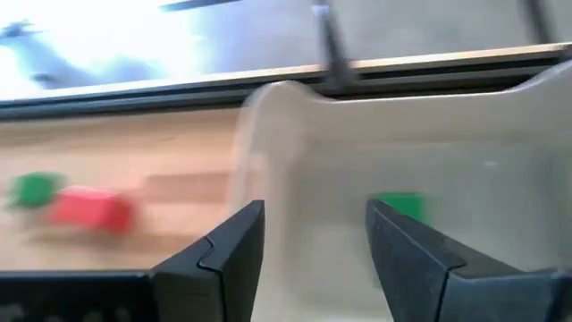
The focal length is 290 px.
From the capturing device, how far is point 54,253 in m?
0.280

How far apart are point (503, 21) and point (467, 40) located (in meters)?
0.034

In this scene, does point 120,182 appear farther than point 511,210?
Yes

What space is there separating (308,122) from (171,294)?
19.2 cm

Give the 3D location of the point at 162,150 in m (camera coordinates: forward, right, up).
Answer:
(0.296, -0.133, 0.011)

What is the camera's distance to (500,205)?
0.195 m

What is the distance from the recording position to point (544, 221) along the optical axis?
0.606 ft

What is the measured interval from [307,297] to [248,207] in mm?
141

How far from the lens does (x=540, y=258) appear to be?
178 mm

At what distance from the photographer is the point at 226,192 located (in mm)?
259

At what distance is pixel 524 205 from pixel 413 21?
0.183 m

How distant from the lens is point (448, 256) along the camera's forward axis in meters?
0.065

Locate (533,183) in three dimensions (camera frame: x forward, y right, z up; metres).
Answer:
(0.195, 0.164, -0.015)

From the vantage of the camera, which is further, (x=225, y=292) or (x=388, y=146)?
(x=388, y=146)

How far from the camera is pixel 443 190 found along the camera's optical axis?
21.1 centimetres

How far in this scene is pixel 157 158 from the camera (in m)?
0.293

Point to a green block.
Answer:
(398,207)

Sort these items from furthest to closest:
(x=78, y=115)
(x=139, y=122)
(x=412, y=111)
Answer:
(x=78, y=115) > (x=139, y=122) > (x=412, y=111)
